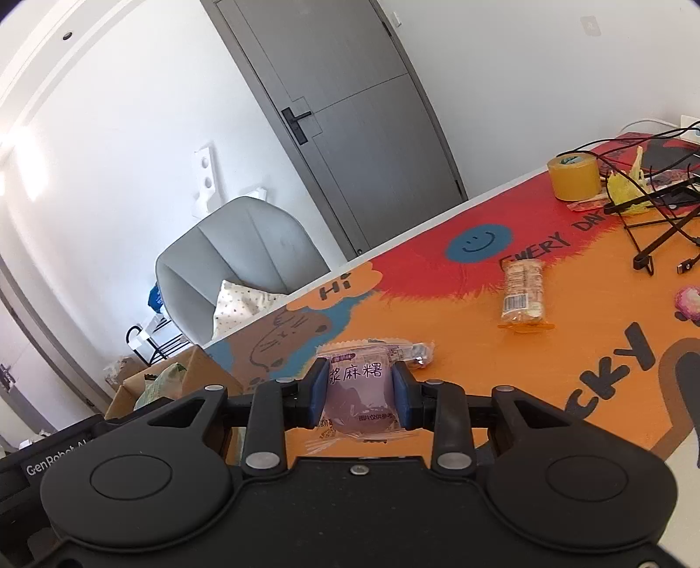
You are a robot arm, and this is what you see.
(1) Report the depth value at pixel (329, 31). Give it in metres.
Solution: 1.41 m, roughly.
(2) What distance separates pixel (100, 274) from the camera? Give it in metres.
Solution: 1.82 m, roughly.
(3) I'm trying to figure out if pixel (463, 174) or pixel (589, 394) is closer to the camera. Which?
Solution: Pixel (589, 394) is closer to the camera.
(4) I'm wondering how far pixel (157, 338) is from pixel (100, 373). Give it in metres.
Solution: Around 0.83 m.
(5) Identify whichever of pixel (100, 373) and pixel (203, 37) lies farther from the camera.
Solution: Pixel (100, 373) is the more distant one.
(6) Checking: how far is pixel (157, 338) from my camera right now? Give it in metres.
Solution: Close to 2.07 m.
